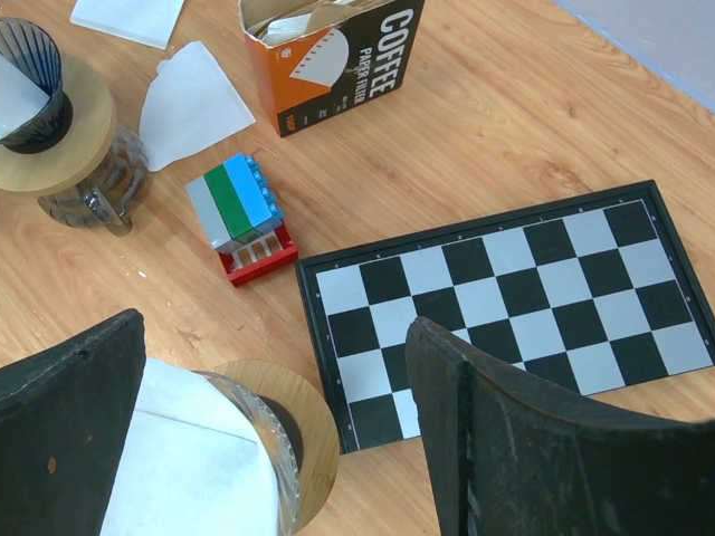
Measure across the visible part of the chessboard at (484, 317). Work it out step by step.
Actual span ≈ 31.6 cm
Opposite edges: (318, 357), (692, 268)
Span in the image = sqrt((692 - 318)^2 + (357 - 268)^2) = 384 px
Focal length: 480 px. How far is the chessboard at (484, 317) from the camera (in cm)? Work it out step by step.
Distance = focal length * actual span / span in the image = 480 * 31.6 / 384 = 39.5 cm
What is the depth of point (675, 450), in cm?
4.5
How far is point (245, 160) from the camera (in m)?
0.402
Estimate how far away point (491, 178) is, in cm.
45.4
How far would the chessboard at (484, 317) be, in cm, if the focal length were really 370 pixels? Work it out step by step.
Distance = focal length * actual span / span in the image = 370 * 31.6 / 384 = 30.4 cm
